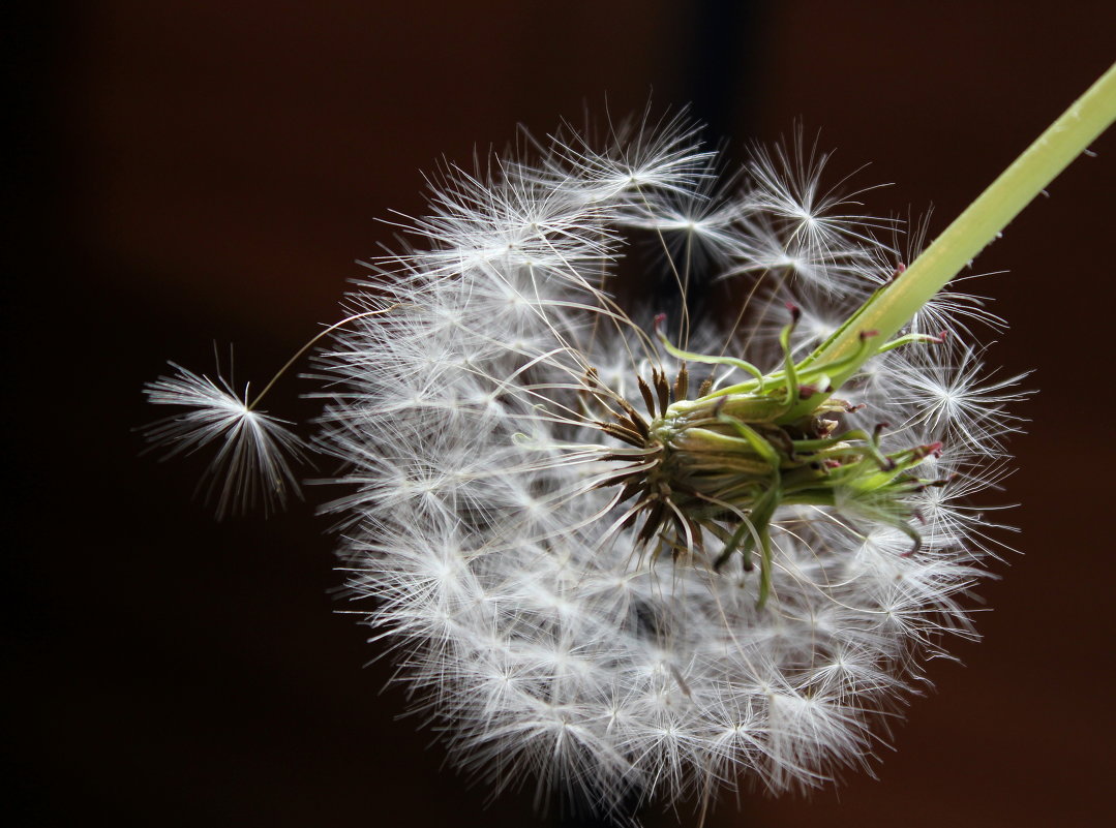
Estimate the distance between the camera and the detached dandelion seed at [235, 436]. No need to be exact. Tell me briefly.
Its depth is about 3 inches.
